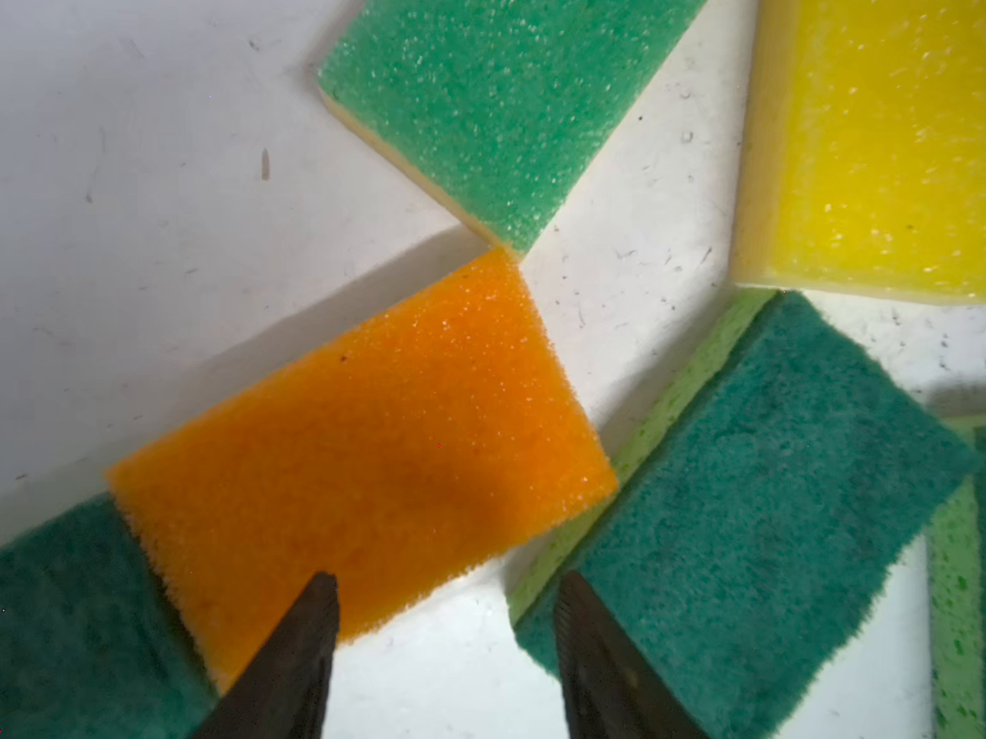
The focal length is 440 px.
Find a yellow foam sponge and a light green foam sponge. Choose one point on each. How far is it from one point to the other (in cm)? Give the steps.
Yellow foam sponge: pixel (410, 451), depth ≈ 11.2 cm
Light green foam sponge: pixel (487, 72), depth ≈ 10.9 cm
Difference across the image ≈ 9.1 cm
Depth difference = 11.2 − 10.9 = 0.3 cm
Total distance = √(difference across the image² + depth difference²) = √(9.1² + 0.3²) = 9.1 cm
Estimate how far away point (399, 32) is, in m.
0.107
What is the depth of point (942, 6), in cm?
11.2
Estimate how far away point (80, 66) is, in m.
0.125
